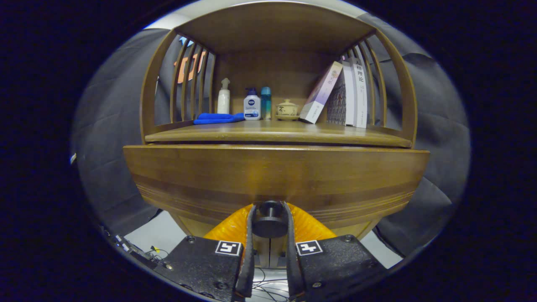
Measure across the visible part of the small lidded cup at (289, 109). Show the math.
Physical span ≈ 7.2 cm
Opposite edges: (276, 109), (298, 109)
Span in the image = 298 - 276 = 22 px
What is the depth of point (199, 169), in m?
0.154
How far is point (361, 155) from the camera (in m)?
0.138
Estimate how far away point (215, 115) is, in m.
0.366
